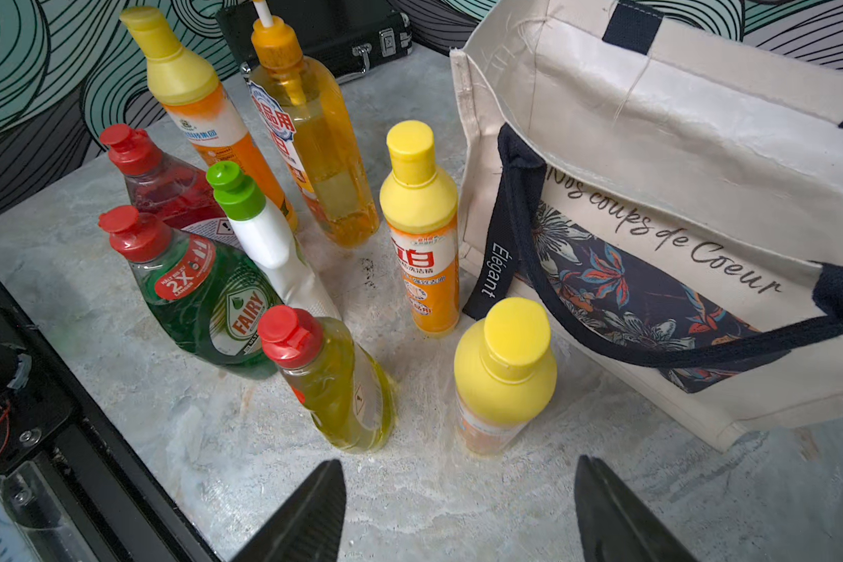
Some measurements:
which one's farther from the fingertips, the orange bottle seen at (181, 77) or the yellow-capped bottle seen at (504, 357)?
The orange bottle
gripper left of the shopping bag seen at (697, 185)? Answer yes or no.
Yes
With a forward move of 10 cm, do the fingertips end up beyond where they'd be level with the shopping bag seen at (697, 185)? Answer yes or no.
No
